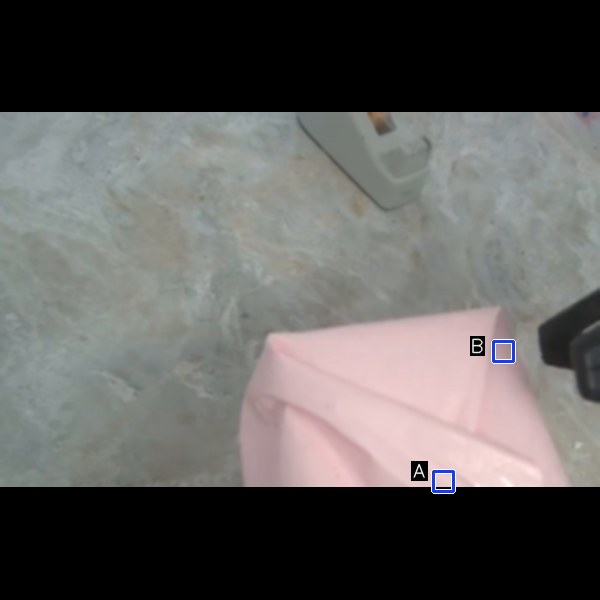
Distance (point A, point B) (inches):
2
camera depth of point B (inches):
5
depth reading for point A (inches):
4
